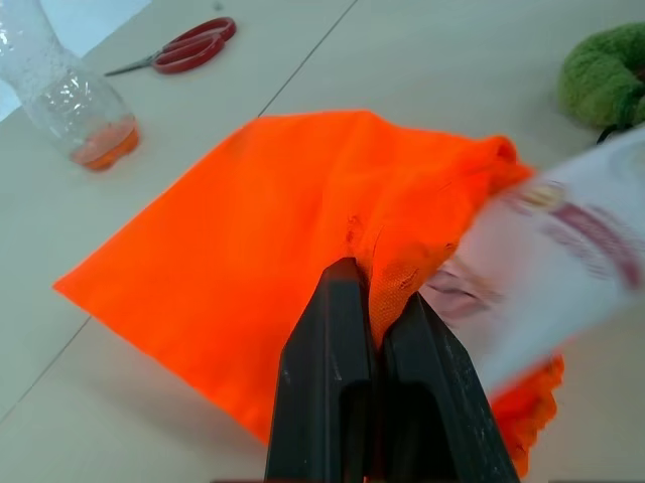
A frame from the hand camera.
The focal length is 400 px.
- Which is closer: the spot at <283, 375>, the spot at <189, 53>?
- The spot at <283, 375>.
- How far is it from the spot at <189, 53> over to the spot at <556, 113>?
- 34.7 centimetres.
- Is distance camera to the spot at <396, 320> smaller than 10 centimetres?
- Yep.
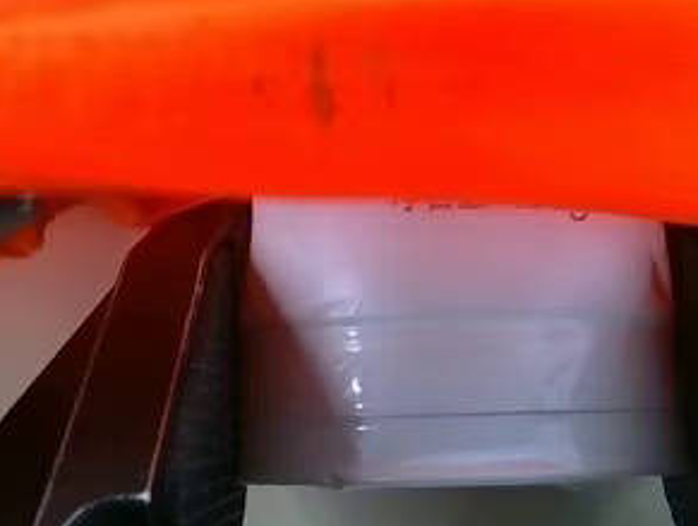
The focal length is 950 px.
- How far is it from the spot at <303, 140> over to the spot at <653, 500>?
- 5.1 centimetres.
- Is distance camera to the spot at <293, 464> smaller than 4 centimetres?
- Nope.
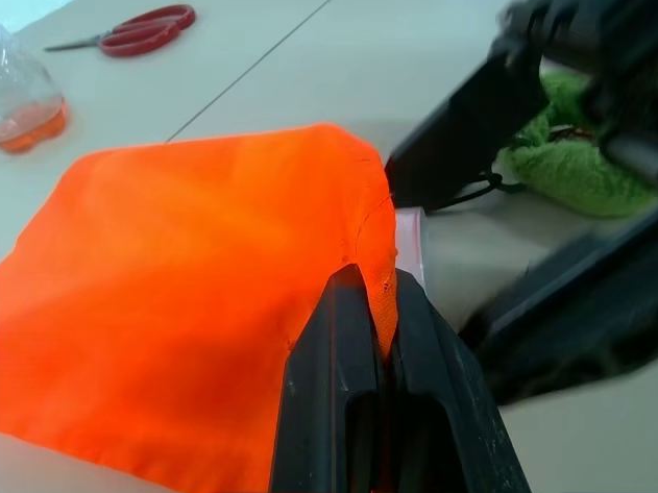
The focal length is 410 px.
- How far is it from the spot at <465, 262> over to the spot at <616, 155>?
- 6.2 centimetres.
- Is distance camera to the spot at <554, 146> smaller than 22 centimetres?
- Yep.
